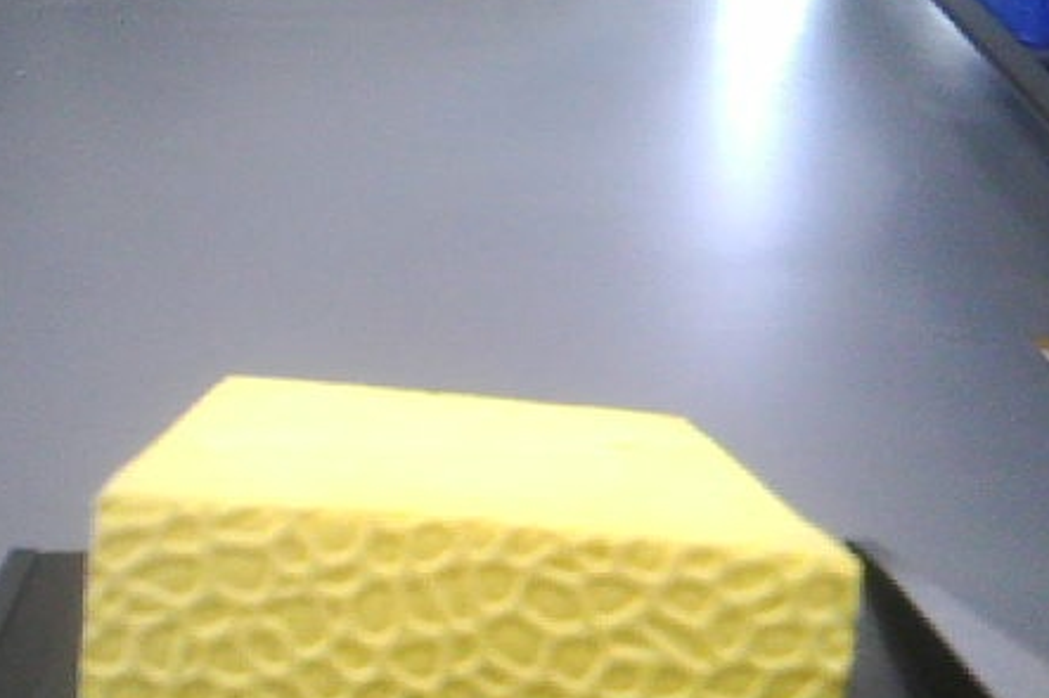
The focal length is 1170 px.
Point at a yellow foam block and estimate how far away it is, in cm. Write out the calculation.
Location: (467, 656)
Opposite edges: (81, 644), (853, 644)
Span in pixels = 853 − 81 = 772 px
Real span ≈ 5.4 cm
Depth = focal length × real span / span in pixels = 1170 × 5.4 / 772 = 8.2 cm
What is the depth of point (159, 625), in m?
0.081
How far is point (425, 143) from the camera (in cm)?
246.1
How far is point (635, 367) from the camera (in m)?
1.823
